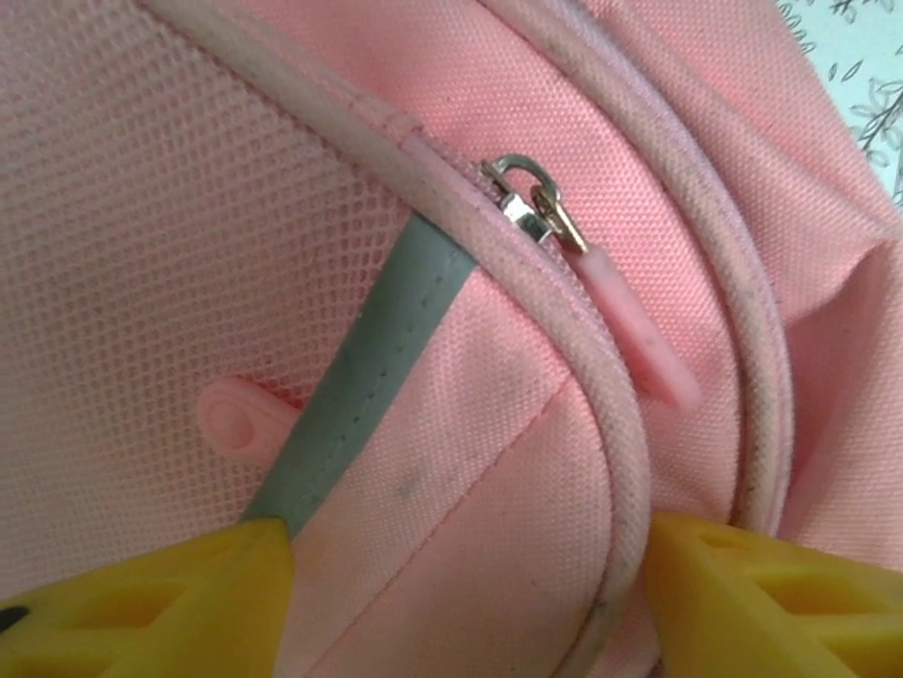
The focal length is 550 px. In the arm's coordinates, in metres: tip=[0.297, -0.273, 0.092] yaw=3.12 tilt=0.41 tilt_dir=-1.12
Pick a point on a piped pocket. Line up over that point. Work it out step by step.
Piped pocket: pixel (480, 480)
Where the gripper would land: (466, 541)
Offset right in the image ~ 0.005 m
Offset up in the image ~ 0.016 m
Image right, in the arm's axes = (cos(yaw), sin(yaw)) = (cos(3.12), sin(3.12)) = (-1.000, 0.022)
Image up, in the arm's axes = (-sin(yaw), cos(yaw)) = (-0.022, -1.000)
Move = offset right * image right + offset up * image up = 0.005 * (-1.000, 0.022) + 0.016 * (-0.022, -1.000) = (-0.005, -0.016) m
Goal = tip + move = (0.297, -0.273) + (-0.005, -0.016) = (0.292, -0.289) m
Distance to move = sqrt((-0.005)**2 + (-0.016)**2) = 0.017 m
Lined up before moving (within 0.02 m)? 0.017 < 0.02, so yes
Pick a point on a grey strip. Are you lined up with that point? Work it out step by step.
Grey strip: pixel (374, 375)
Where the gripper would land: (466, 541)
Offset right in the image ~ -0.010 m
Offset up in the image ~ 0.032 m
Image right, in the arm's axes = (cos(yaw), sin(yaw)) = (cos(3.12), sin(3.12)) = (-1.000, 0.022)
Image up, in the arm's axes = (-sin(yaw), cos(yaw)) = (-0.022, -1.000)
Move = offset right * image right + offset up * image up = -0.010 * (-1.000, 0.022) + 0.032 * (-0.022, -1.000) = (0.009, -0.032) m
Goal = tip + move = (0.297, -0.273) + (0.009, -0.032) = (0.306, -0.305) m
Distance to move = sqrt(0.009**2 + (-0.032)**2) = 0.033 m
Lined up (within 0.02 m)? 0.033 >= 0.02, so no
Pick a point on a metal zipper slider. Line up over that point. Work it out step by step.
Metal zipper slider: pixel (534, 205)
Where the gripper would land: (466, 541)
Offset right in the image ~ 0.012 m
Offset up in the image ~ 0.054 m
Image right, in the arm's axes = (cos(yaw), sin(yaw)) = (cos(3.12), sin(3.12)) = (-1.000, 0.022)
Image up, in the arm's axes = (-sin(yaw), cos(yaw)) = (-0.022, -1.000)
Move = offset right * image right + offset up * image up = 0.012 * (-1.000, 0.022) + 0.054 * (-0.022, -1.000) = (-0.013, -0.054) m
Goal = tip + move = (0.297, -0.273) + (-0.013, -0.054) = (0.284, -0.327) m
Distance to move = sqrt((-0.013)**2 + (-0.054)**2) = 0.056 m
Lined up before moving (within 0.02 m)? 0.056 >= 0.02, so no
